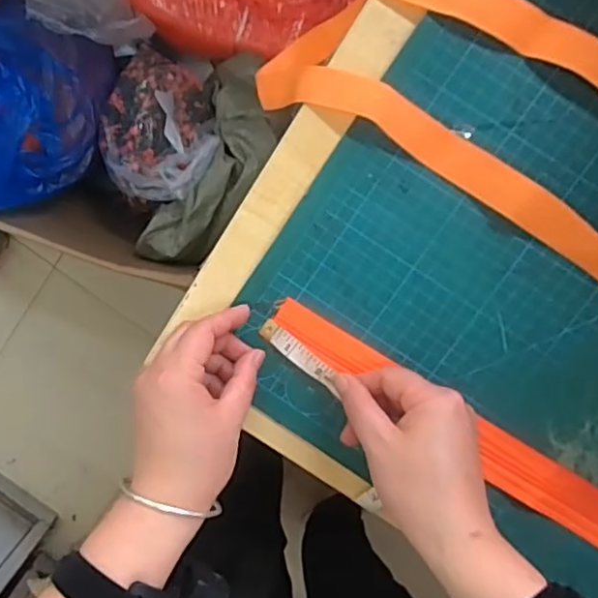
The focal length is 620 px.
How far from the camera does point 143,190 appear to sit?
0.884m

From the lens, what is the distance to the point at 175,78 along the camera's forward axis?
35.64 inches

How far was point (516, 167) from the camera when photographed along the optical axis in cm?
41.4

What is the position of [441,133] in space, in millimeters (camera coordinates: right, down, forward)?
(83, -102, 401)

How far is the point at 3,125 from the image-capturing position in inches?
29.16

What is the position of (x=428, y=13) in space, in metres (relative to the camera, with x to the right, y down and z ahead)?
(0.074, -0.174, 0.397)

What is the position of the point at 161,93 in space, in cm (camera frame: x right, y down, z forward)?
(-20.2, -29.5, 86.2)

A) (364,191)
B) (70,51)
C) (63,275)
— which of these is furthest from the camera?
(63,275)

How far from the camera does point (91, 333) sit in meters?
1.252

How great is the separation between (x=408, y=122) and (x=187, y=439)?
236 millimetres

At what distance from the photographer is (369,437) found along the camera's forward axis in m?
0.365

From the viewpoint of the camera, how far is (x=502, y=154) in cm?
41.3

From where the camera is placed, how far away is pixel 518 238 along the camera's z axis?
1.374 feet

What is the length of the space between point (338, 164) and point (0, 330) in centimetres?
105.5

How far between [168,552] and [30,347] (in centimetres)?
103.9

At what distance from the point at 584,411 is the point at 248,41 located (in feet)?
2.754

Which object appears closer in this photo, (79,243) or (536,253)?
(536,253)

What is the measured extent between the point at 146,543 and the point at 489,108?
330mm

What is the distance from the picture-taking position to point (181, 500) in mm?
340

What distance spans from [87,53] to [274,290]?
2.209 feet

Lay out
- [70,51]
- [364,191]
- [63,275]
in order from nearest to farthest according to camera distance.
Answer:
[364,191] → [70,51] → [63,275]

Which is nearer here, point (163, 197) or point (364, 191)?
point (364, 191)

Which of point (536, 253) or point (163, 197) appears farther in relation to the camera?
point (163, 197)
